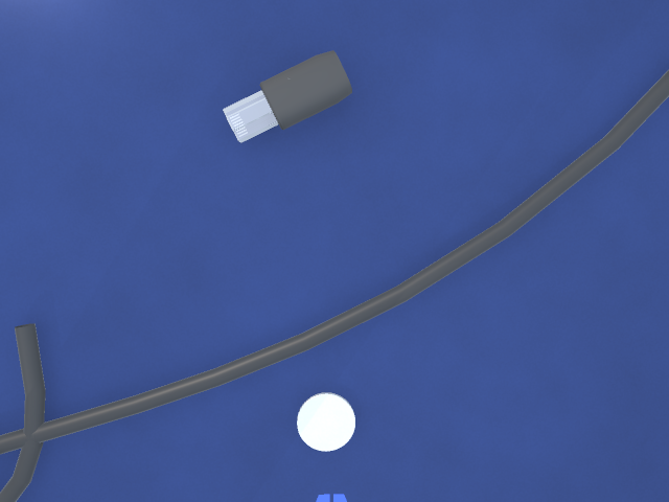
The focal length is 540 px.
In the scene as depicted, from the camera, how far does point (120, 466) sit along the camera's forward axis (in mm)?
198

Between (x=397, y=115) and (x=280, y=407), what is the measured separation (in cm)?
11.5

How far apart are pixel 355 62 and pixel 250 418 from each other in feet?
0.443

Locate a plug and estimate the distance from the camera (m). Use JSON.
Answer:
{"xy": [291, 96], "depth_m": 0.180}

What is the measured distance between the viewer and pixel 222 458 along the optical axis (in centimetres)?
19.9

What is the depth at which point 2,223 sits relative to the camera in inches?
7.54

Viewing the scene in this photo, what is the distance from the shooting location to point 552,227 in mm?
198

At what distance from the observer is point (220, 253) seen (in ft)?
0.638

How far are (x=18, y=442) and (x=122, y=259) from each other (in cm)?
7.4

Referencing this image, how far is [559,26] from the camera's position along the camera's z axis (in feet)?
0.635

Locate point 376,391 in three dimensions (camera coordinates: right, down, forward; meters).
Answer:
(0.016, 0.052, 0.199)

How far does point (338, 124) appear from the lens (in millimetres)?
193

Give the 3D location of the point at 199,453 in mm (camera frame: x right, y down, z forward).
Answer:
(-50, 75, 199)

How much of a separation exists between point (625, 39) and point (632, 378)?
0.125 metres

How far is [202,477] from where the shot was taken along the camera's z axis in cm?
19.9

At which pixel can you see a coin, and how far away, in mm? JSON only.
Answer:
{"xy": [326, 421], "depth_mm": 197}
